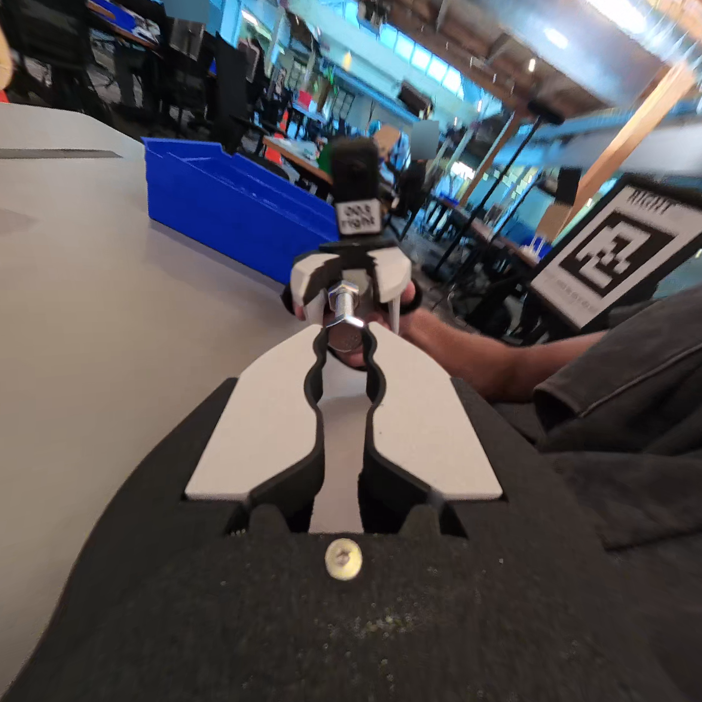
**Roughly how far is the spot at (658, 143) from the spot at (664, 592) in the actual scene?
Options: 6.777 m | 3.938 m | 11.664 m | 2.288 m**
6.777 m

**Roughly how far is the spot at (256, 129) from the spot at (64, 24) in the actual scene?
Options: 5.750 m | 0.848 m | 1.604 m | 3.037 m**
1.604 m

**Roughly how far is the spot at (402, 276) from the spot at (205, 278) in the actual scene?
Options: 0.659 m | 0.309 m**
0.309 m

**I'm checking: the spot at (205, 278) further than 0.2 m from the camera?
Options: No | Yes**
Yes

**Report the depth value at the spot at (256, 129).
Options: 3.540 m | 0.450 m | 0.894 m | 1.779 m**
1.779 m

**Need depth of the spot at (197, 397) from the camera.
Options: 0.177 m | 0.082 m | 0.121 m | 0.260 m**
0.260 m

